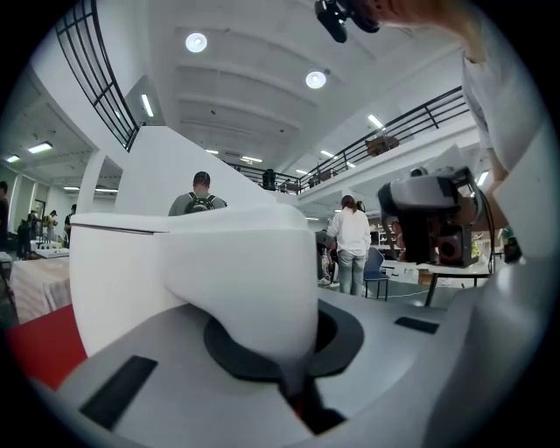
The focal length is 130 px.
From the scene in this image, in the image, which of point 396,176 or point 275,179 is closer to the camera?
point 396,176

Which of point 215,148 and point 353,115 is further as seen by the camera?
point 215,148

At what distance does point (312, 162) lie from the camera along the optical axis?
18.559ft

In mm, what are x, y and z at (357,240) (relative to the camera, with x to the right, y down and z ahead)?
(934, 215, 1435)

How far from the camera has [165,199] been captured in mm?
2078

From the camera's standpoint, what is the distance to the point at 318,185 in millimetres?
4050

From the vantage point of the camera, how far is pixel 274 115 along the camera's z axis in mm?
3941

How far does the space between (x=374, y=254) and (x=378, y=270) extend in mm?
271

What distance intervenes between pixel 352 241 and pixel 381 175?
2247 millimetres

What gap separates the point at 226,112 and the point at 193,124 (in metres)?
1.436

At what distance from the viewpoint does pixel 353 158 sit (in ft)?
11.329

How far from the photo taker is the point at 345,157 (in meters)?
3.437

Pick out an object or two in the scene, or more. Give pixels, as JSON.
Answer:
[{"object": "white handle", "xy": [250, 280]}]

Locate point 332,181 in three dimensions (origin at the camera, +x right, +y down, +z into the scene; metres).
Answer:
(1.535, -1.186, 3.595)

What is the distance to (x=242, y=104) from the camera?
3.407 meters

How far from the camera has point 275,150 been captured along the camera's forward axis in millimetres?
5611

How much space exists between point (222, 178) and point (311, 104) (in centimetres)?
381.5

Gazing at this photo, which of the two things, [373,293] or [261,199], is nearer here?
[373,293]
